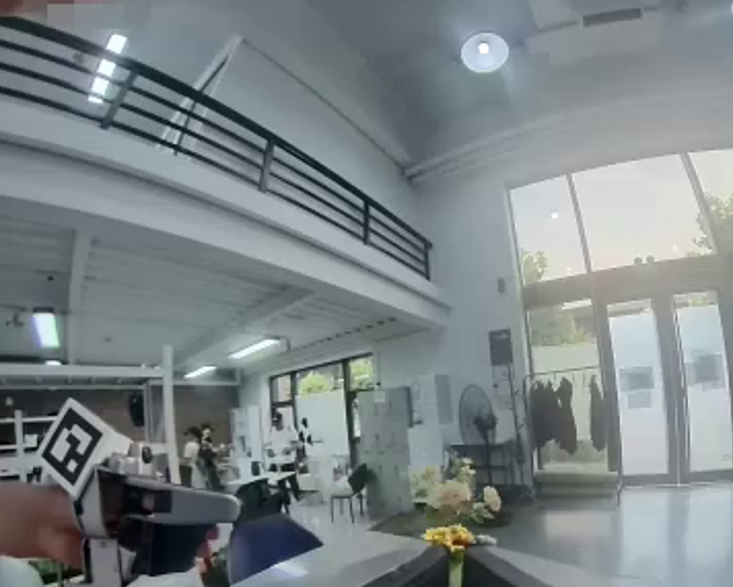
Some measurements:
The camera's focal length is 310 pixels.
Who is nearer to the camera, the surface at (252, 262) or the surface at (478, 318)? Answer: That's the surface at (252, 262).
What's the depth to the surface at (517, 268) in m? Answer: The surface at (517, 268) sits about 3.9 metres away.
which of the surface at (344, 429) and the surface at (670, 192) does the camera see from farther away Answer: My answer is the surface at (344, 429).
